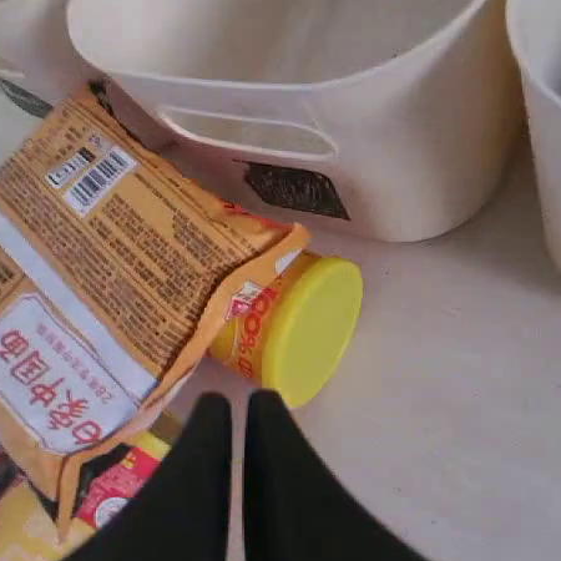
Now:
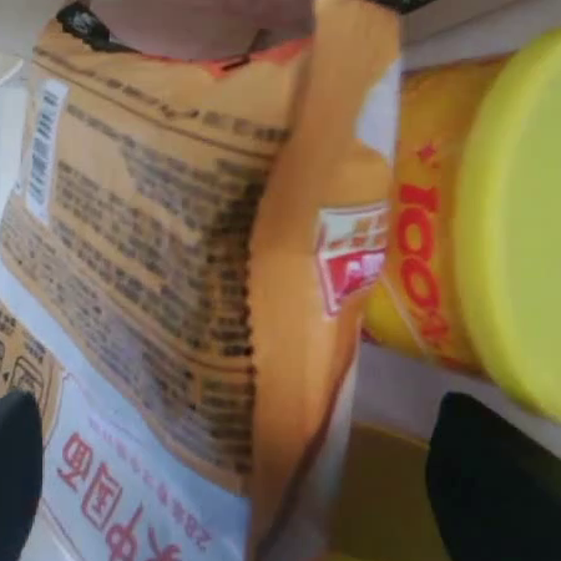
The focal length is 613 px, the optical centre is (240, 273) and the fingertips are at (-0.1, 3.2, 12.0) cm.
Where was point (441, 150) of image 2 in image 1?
[284, 280]
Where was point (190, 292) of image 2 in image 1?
[186, 287]
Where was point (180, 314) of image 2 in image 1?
[174, 294]
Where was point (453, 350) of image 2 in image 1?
[250, 356]
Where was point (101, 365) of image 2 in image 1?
[88, 300]
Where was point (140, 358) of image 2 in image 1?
[131, 304]
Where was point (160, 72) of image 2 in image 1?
[199, 191]
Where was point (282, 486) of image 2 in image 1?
[170, 383]
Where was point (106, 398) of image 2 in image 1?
[75, 317]
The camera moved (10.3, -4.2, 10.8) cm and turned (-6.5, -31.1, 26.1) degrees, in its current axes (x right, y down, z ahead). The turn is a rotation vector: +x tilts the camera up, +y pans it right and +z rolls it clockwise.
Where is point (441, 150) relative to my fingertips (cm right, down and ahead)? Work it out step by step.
In image 1: (284, 280)
Lens distortion: small
With the camera's turn undone = (284, 280) rotated by (6.5, 31.1, -26.1) degrees = (640, 93)
Shift in x = 640 - 441 = 199 px
Pixels from centre = 640 - 240 = 400 px
Depth = (focal length * move right - pixels from centre * move ahead) / shift = (613 * 10.3 - 400 * 10.8) / 199 = (6313.9 - 4320) / 199 = 1993.9 / 199 = 10.0 cm
Right of the camera = (x - centre x) * depth / focal length = (441 - 240) * 10.0 / 613 = 3.3 cm
Down from the camera = (y - centre y) * depth / focal length = (150 - 273) * 10.0 / 613 = -2.0 cm
Offset = (right, down, depth) - fingertips = (3.3, -2.0, 10.0) - (-0.1, 3.2, 12.0) = (3.4, -5.2, -2.0) cm
Between the fingers? no
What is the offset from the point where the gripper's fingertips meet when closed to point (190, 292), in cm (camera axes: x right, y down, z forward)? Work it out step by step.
In image 1: (186, 287)
Lens distortion: small
With the camera's turn undone = (186, 287) rotated by (6.5, 31.1, -26.1) degrees = (524, 159)
Shift in x = 524 - 190 = 334 px
Pixels from centre = 524 - 240 = 284 px
Depth = (focal length * move right - pixels from centre * move ahead) / shift = (613 * 10.3 - 284 * 10.8) / 334 = (6313.9 - 3067.2) / 334 = 3246.7 / 334 = 9.7 cm
Right of the camera = (x - centre x) * depth / focal length = (190 - 240) * 9.7 / 613 = -0.8 cm
Down from the camera = (y - centre y) * depth / focal length = (292 - 273) * 9.7 / 613 = 0.3 cm
Offset = (right, down, depth) - fingertips = (-0.8, 0.3, 9.7) - (-0.1, 3.2, 12.0) = (-0.7, -2.9, -2.3) cm
Between the fingers? no
